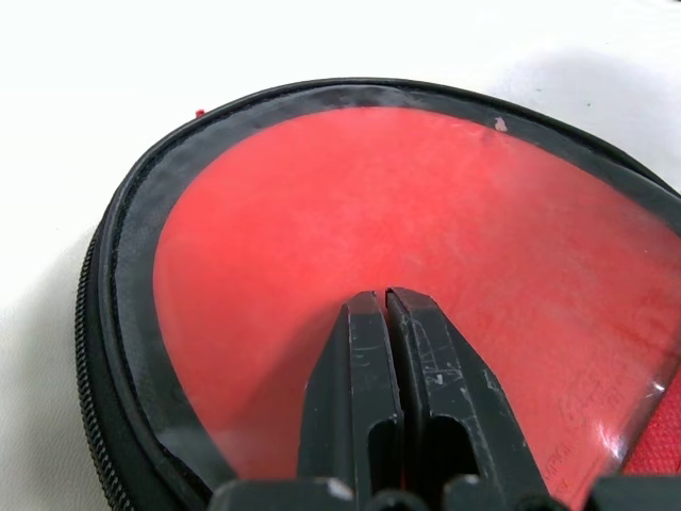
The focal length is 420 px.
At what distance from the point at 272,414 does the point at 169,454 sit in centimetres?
2.1

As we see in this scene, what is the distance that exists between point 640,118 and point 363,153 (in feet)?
0.62

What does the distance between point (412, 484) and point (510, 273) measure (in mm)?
77

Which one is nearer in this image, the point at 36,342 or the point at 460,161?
the point at 36,342

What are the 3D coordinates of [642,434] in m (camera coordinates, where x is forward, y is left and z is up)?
(0.096, -0.070, -0.042)

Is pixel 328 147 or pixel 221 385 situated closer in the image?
pixel 221 385

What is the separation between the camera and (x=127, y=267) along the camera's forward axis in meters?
0.10

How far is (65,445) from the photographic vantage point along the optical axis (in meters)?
0.10

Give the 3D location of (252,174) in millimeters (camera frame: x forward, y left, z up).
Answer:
(137, 29, 27)

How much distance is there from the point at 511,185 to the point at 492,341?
0.209 feet

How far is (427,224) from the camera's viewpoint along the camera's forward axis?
0.423 ft

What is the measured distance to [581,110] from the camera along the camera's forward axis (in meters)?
0.24

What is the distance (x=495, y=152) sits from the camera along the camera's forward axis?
0.522ft

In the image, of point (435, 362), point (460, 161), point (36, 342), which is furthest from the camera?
point (460, 161)

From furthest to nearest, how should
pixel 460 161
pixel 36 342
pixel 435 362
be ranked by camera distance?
pixel 460 161
pixel 36 342
pixel 435 362

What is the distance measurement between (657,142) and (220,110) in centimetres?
22.2

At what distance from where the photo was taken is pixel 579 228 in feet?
0.45

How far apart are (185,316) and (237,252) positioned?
23 mm

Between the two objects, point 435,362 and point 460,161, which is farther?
point 460,161

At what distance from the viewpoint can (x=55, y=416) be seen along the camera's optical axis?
0.10 metres

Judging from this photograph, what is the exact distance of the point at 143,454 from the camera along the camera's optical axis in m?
0.07

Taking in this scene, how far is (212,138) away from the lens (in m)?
0.14

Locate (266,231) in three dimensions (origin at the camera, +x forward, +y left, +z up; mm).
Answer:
(121, 21, 7)
